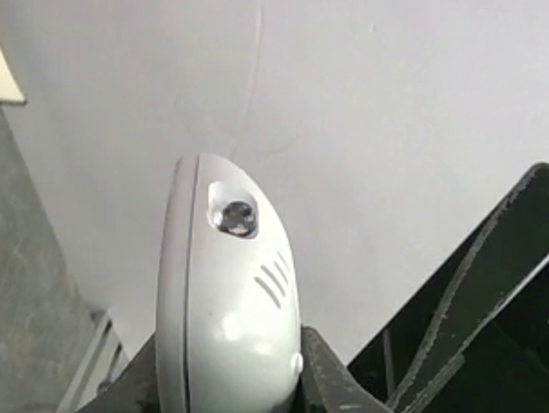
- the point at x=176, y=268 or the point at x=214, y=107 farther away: point at x=214, y=107
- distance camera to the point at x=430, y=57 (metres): 0.732
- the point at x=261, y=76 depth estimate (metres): 0.726
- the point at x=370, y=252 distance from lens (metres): 0.779
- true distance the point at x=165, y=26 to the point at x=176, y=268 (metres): 0.640
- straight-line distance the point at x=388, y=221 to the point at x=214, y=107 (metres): 0.222
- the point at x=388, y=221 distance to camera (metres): 0.771
